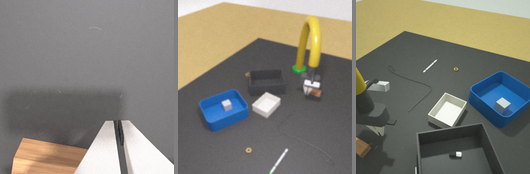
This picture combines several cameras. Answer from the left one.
Find the distance between the block seen at [46, 158] and the camera. 15.2 centimetres
What's farther from the viewpoint: the point at [20, 3] or the point at [91, 137]? the point at [91, 137]
Which is nearer to the camera, would you say: the point at [91, 109] or the point at [40, 0]? the point at [40, 0]
Tell me the distance from the viewpoint to the point at [146, 52]. 14.1 centimetres
Taking depth into account, what's the distance between the point at [20, 3] and the block seen at [46, 158]? 10.4 centimetres
how far away is the point at [91, 137] from the point at [91, 109] 2.5 centimetres
